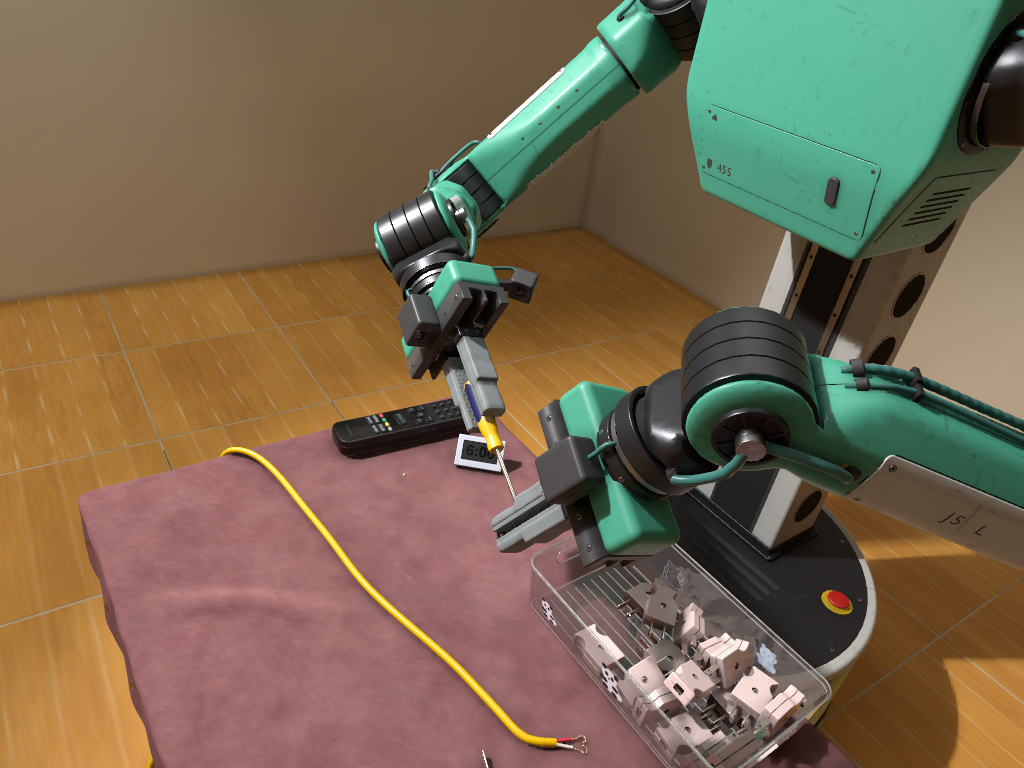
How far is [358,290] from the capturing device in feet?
7.890

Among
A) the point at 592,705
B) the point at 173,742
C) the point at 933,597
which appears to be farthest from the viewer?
the point at 933,597

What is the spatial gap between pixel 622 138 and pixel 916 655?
2.108 metres

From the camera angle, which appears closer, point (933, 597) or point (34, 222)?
point (933, 597)

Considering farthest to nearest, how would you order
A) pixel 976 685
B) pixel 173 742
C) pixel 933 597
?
1. pixel 933 597
2. pixel 976 685
3. pixel 173 742

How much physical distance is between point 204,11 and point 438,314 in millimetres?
1787

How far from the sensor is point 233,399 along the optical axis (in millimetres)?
1826

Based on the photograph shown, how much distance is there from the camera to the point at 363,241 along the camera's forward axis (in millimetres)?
2615

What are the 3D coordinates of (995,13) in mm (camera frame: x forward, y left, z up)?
(627, -411, 315)

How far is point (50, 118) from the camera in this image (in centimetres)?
189.1

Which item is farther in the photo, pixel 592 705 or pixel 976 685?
pixel 976 685

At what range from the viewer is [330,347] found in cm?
209.0

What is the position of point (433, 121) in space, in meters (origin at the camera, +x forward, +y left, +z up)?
(2.529, 0.269, 0.899)

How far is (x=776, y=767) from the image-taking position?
0.649 m

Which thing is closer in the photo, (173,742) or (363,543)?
(173,742)

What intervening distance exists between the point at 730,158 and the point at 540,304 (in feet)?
5.365

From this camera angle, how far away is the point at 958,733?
1314 mm

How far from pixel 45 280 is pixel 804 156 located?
81.81 inches

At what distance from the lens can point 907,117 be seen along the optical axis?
0.701 metres

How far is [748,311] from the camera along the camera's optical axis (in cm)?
41.2

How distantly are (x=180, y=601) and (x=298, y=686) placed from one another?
0.152 metres

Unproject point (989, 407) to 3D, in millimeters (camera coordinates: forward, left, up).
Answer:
(412, -267, -13)

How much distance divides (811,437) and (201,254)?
2264mm
